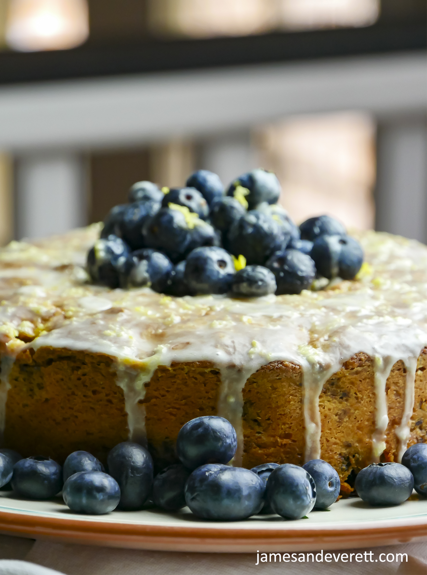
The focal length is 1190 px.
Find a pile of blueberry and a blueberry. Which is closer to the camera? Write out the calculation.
Pile of blueberry: at (218, 240), depth ≈ 36.9 cm
Blueberry: at (224, 492), depth ≈ 29.4 cm
Compare the depths: 29.4 < 36.9
Closer: blueberry
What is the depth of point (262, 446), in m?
0.321
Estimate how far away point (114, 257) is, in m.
0.365
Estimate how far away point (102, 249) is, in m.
0.365
